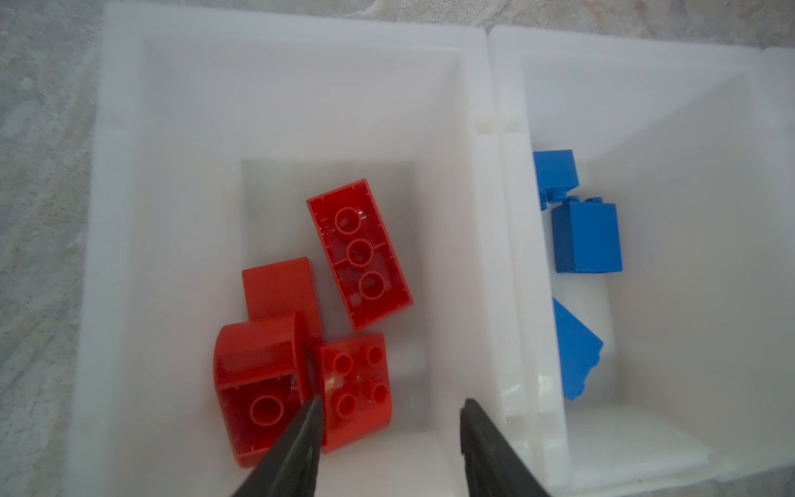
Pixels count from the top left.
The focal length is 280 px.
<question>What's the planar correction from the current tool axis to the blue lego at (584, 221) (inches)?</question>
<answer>right: 4.5, up: 1.2</answer>
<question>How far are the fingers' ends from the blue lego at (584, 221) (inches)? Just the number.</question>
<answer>5.9</answer>
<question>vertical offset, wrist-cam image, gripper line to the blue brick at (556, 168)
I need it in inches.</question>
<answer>up: 2.4</answer>
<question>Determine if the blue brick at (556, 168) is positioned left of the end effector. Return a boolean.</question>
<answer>False</answer>
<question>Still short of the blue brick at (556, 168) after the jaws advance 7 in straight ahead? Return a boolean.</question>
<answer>False</answer>
